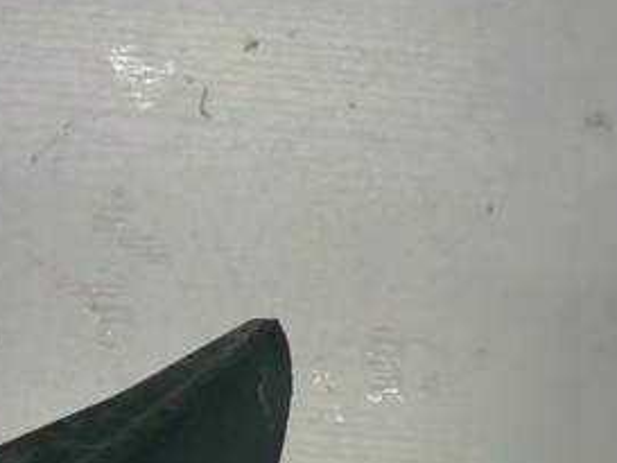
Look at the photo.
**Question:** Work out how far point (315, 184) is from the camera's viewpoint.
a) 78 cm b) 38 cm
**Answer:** b)

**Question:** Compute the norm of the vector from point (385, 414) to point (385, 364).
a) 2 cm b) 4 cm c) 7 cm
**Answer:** a)

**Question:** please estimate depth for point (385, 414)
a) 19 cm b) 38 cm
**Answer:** b)

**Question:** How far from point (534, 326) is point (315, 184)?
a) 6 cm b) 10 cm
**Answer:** b)

